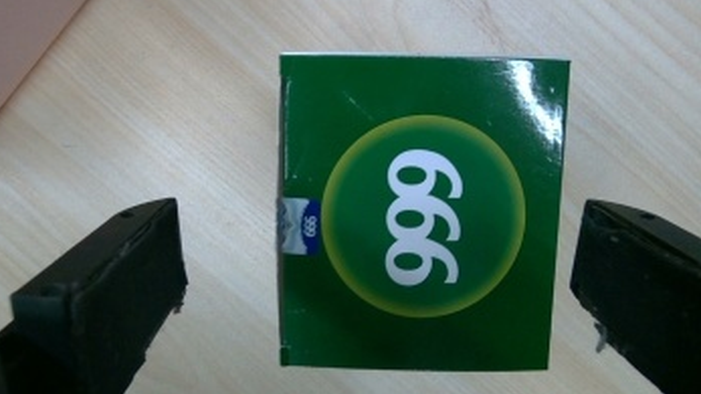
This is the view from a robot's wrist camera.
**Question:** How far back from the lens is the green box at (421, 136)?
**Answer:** 11 centimeters

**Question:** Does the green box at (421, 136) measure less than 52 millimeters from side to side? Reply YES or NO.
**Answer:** NO

